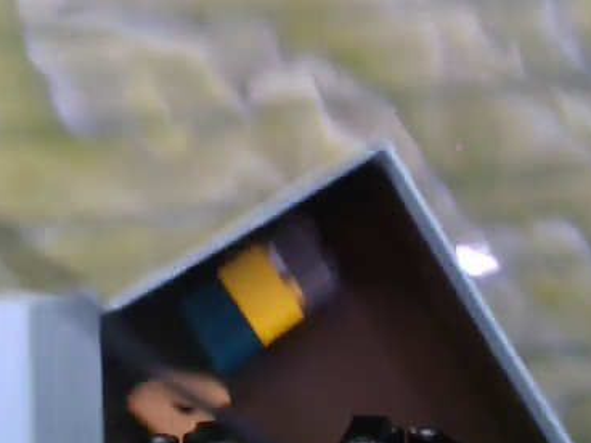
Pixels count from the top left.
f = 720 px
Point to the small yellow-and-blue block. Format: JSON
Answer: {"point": [246, 307]}
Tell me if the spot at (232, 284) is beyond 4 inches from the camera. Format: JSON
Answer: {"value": true}
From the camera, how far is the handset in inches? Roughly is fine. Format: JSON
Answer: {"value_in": null}
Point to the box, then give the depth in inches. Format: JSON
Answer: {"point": [432, 315], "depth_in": 12}
